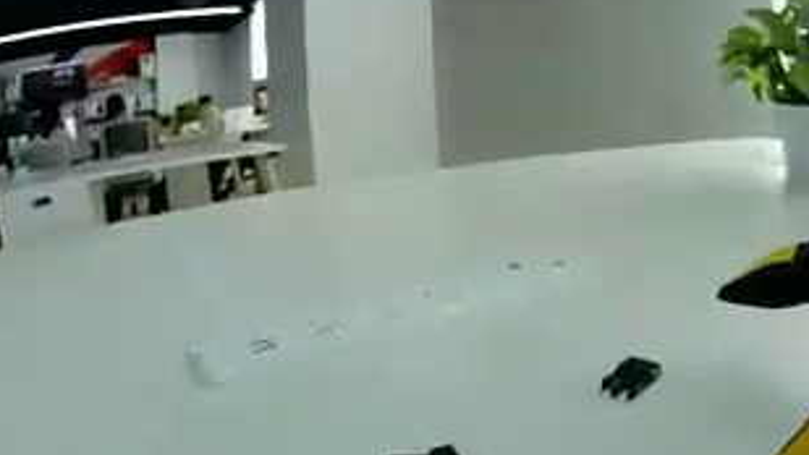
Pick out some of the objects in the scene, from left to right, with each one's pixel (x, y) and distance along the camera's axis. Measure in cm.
white cabinet: [189, 186], 414.8 cm
white power strip: [218, 362], 29.1 cm
small black plastic part: [634, 375], 25.1 cm

